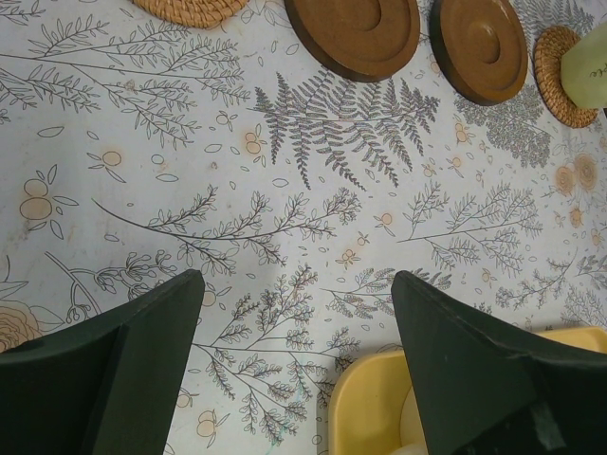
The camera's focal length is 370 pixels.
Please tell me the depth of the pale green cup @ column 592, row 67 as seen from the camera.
32.7 cm
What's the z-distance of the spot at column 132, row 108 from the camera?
19.7 cm
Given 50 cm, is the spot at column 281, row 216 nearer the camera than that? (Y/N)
Y
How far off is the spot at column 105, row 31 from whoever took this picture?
19.5 cm
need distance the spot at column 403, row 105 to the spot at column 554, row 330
24.3 cm
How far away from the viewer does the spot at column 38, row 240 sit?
17.4 cm
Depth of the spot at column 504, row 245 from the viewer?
31.3 cm
